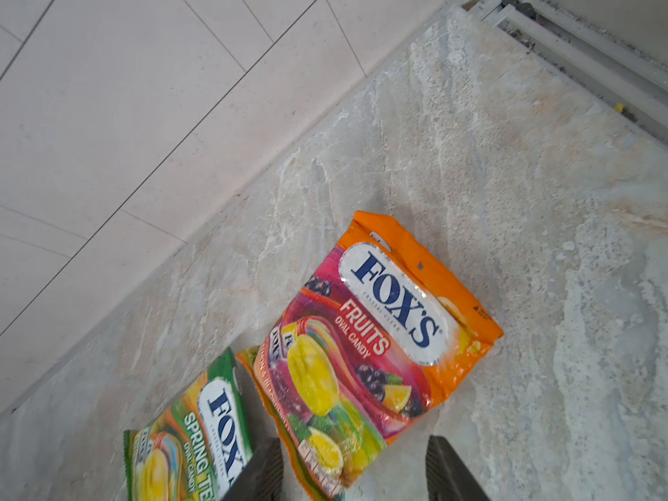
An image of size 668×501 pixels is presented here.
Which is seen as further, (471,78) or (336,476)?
(471,78)

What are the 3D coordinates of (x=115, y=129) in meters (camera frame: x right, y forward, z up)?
(-0.211, 0.327, 0.109)

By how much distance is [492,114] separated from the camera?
0.802ft

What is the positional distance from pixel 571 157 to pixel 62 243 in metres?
0.515

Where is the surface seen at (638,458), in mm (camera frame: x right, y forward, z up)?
(147, 134, -93)

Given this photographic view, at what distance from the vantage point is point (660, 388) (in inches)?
5.49

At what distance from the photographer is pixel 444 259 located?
22.2 centimetres

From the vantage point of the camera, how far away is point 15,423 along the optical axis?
0.500 m

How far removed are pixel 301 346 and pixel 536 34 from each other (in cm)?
30.1

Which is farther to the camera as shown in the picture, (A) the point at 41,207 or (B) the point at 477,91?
(A) the point at 41,207

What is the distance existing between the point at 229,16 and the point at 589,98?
0.958ft

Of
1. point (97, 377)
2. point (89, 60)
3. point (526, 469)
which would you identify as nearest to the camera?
point (526, 469)

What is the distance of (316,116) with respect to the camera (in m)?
0.380

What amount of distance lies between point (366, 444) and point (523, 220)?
0.169 meters

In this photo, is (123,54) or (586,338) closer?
(586,338)

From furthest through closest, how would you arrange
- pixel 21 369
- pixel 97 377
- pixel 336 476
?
pixel 21 369
pixel 97 377
pixel 336 476

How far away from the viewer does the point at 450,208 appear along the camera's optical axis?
0.235 m

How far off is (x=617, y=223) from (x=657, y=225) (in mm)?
17

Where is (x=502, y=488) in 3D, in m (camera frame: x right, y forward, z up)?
(0.093, 0.157, -0.123)

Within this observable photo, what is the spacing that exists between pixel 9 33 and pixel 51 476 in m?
0.457

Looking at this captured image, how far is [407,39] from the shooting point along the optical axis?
0.347 metres

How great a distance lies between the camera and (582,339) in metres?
0.162

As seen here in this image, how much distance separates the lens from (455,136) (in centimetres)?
25.5
